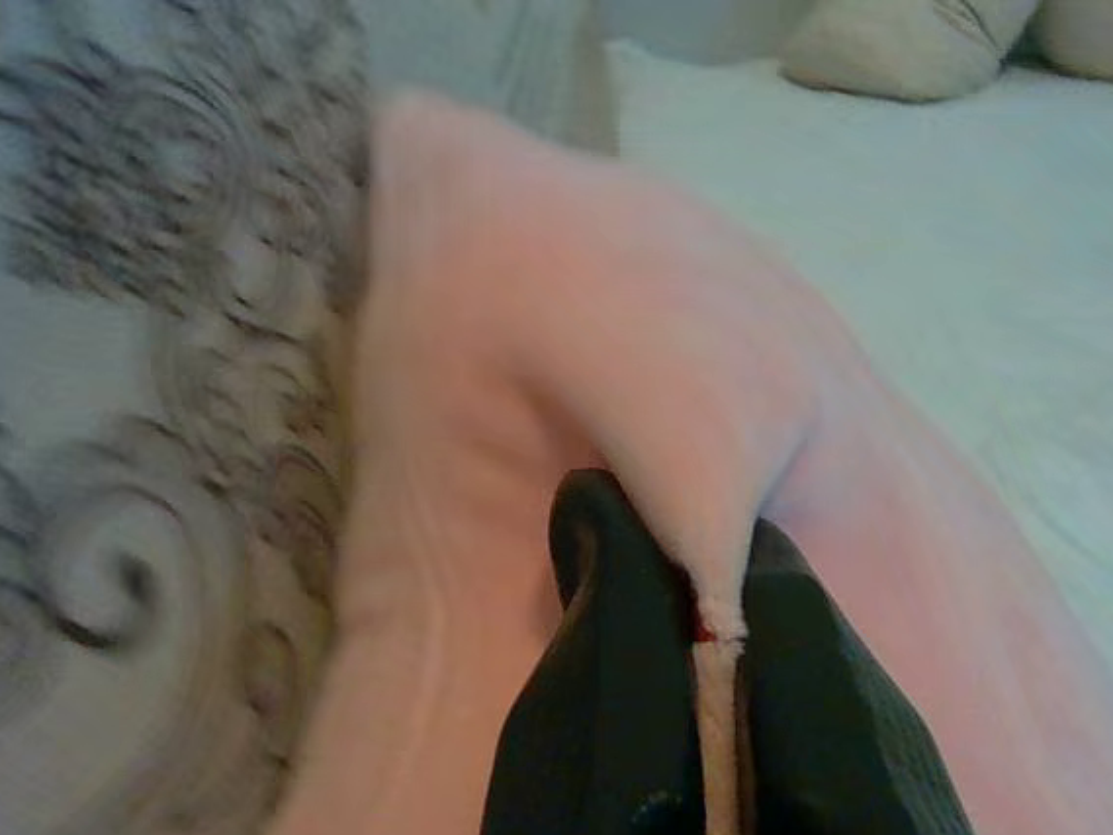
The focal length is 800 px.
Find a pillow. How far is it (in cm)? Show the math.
Position in the image: (914, 49)
Edge pixels: (783, 50), (1006, 50)
Size in pixels = 1006 - 783 = 223 px
True size ≈ 25.8 cm
Distance = focal length × true size / size in pixels = 800 × 25.8 / 223 = 92.6 cm
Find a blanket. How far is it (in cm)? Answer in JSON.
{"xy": [757, 419], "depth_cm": 9.9}
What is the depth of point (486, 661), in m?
0.115
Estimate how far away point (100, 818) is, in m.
0.108
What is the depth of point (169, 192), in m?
0.142
